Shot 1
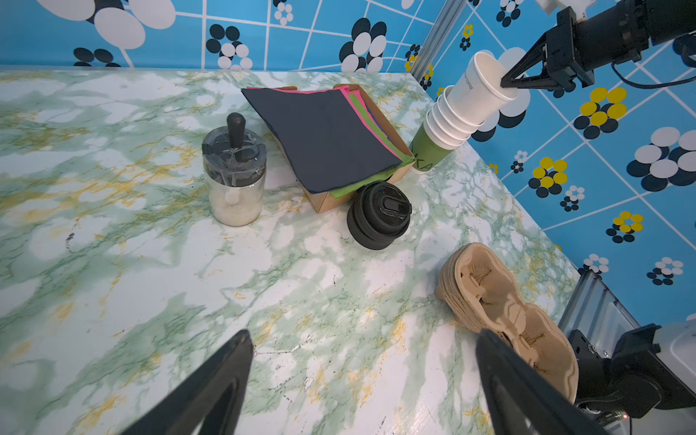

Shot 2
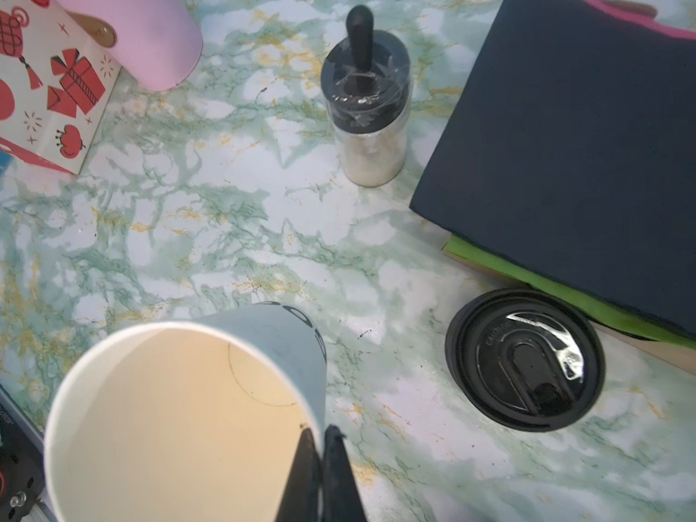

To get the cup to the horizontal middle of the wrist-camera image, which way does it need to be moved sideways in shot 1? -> Left.
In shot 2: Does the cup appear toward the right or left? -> Left.
